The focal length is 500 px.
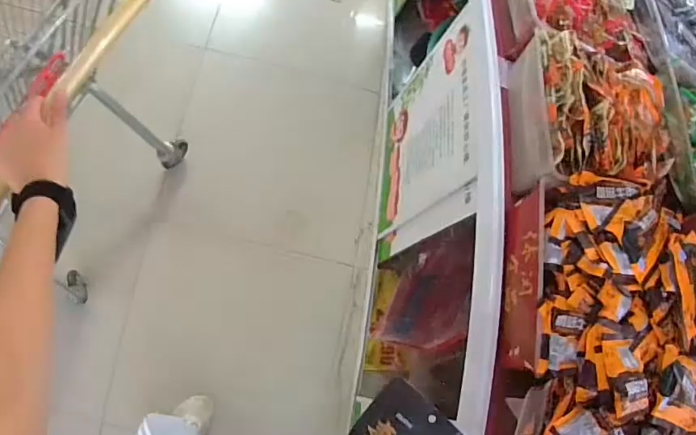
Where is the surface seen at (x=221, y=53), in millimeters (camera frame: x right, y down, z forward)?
(-378, -522, 1466)

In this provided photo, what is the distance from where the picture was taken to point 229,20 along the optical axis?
1.493m

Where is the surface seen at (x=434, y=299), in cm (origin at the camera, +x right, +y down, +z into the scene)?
(24.4, 22.3, 135.8)

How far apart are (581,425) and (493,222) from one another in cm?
35.9

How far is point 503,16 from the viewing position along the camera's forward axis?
89.6 cm

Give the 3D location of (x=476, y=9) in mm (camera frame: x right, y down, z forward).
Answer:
(296, -448, 996)

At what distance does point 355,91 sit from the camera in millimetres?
1606

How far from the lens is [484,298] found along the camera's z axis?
0.777 meters

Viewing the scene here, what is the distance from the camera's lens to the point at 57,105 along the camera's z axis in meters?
0.447

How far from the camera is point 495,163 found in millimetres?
847

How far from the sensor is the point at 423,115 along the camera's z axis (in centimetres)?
123.9

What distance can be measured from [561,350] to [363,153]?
1.041 metres

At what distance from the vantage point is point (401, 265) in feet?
4.631

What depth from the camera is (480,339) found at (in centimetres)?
76.1
